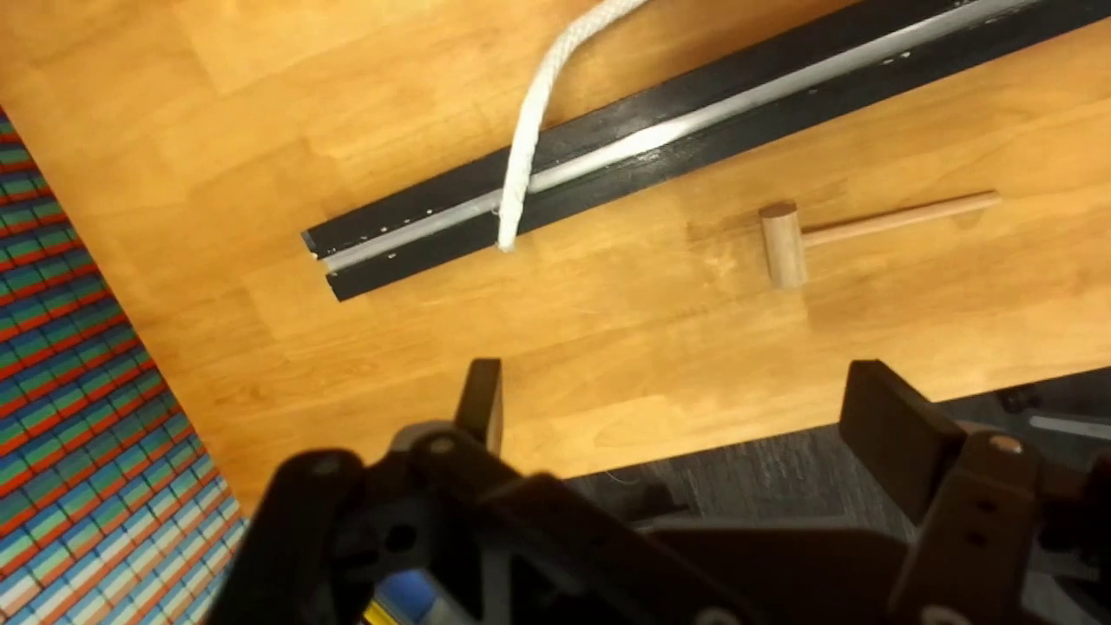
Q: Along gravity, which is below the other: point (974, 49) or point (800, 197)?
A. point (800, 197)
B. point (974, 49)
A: A.
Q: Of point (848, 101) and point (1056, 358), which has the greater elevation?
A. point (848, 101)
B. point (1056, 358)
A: A.
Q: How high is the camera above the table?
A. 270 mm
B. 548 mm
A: B.
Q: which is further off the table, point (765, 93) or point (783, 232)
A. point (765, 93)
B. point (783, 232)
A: A.
